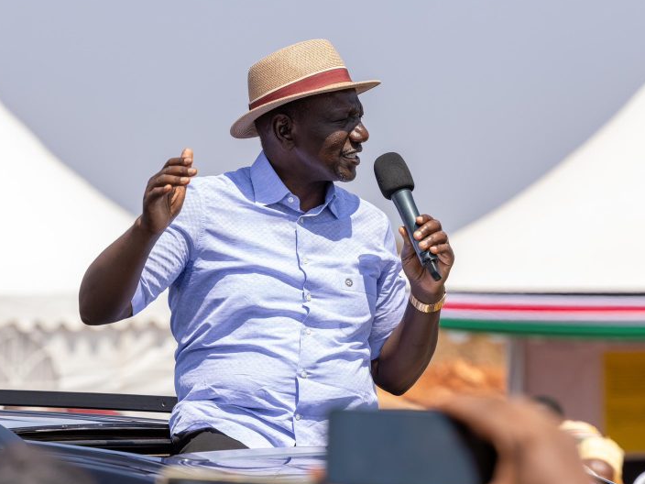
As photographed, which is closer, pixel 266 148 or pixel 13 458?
pixel 13 458

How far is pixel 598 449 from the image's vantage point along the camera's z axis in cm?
1224

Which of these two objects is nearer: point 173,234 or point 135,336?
point 173,234

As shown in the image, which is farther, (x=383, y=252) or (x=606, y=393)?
(x=606, y=393)

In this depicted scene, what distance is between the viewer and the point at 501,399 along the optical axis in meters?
2.02

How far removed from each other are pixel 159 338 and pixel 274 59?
1387cm

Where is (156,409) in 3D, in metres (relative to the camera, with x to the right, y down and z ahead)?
(-0.42, 0.43, 6.63)

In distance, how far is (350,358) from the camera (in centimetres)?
567

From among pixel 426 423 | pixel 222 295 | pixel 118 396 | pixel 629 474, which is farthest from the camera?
pixel 629 474

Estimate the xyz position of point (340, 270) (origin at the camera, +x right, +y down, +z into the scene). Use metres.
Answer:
(0.04, 0.06, 5.72)

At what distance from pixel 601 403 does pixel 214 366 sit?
51.2 ft

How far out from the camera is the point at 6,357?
1994 cm

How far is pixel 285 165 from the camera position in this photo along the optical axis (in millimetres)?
5960

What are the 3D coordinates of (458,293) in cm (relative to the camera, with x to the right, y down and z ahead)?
(104, 40, 1996)

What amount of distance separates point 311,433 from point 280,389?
0.39ft

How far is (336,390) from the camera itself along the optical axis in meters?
5.49

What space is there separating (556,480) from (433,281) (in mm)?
3751

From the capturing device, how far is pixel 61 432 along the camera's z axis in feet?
17.5

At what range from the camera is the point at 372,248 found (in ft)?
19.6

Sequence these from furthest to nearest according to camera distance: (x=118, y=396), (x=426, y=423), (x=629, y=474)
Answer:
(x=629, y=474)
(x=118, y=396)
(x=426, y=423)

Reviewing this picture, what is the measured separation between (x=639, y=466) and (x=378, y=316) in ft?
46.7

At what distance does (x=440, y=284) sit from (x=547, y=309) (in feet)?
45.1

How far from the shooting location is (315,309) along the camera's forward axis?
5.55 meters
